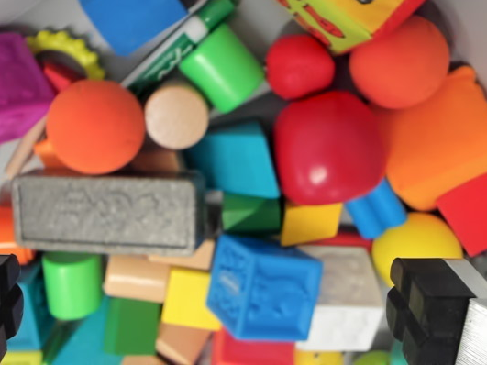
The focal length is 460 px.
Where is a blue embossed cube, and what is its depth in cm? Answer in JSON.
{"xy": [262, 295], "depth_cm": 29.7}
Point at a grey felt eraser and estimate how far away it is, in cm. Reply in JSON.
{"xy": [69, 211], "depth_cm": 31.0}
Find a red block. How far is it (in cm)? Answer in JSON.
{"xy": [474, 208], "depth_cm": 33.1}
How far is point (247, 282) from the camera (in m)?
0.293
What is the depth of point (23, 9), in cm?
30.4
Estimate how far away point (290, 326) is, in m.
0.308
